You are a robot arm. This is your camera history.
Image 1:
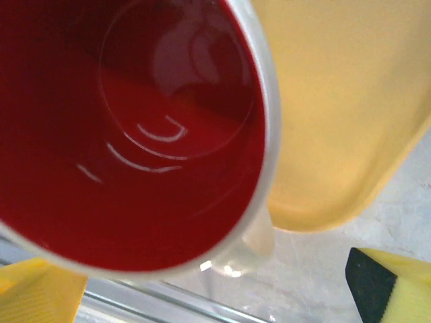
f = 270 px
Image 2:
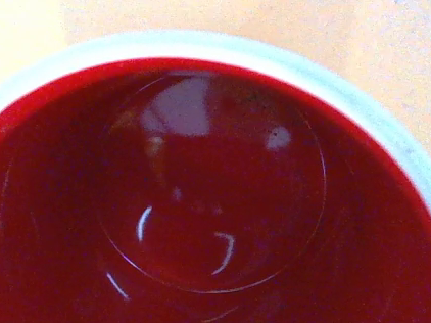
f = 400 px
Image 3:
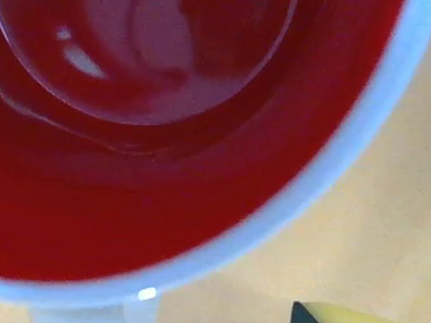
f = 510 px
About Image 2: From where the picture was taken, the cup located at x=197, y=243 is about 12.9 centimeters away.
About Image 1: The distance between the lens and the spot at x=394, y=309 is 7.0 centimeters.
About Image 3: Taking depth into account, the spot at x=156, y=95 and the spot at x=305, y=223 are 5.1 centimeters apart.
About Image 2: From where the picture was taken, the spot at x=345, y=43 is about 12.1 centimeters away.
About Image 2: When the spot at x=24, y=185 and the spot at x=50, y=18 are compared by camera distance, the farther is the spot at x=50, y=18.
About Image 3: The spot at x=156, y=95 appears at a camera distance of 12.4 centimeters.
